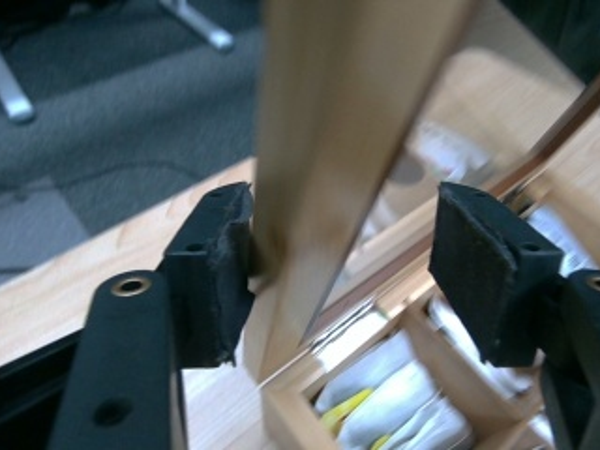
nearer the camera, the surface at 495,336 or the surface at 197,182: surface at 495,336
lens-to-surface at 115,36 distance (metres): 1.70
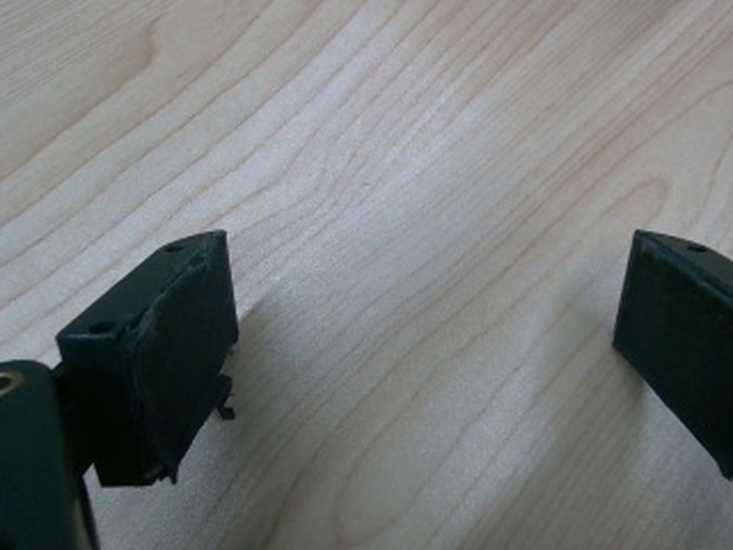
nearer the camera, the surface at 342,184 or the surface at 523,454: surface at 523,454
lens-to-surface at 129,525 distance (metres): 0.09
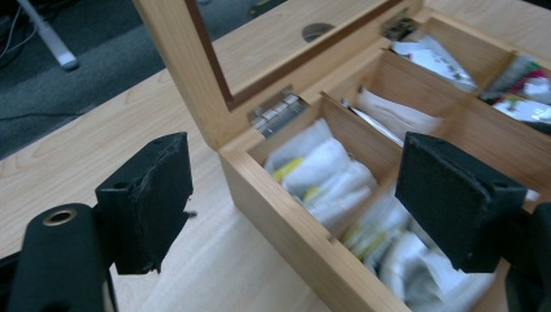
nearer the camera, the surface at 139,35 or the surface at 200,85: surface at 200,85
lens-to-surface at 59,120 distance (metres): 1.14
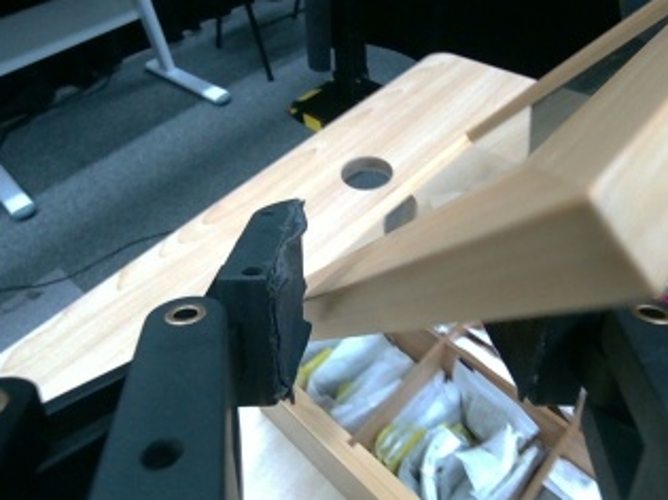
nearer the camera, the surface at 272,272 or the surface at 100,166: surface at 272,272
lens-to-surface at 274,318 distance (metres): 0.09
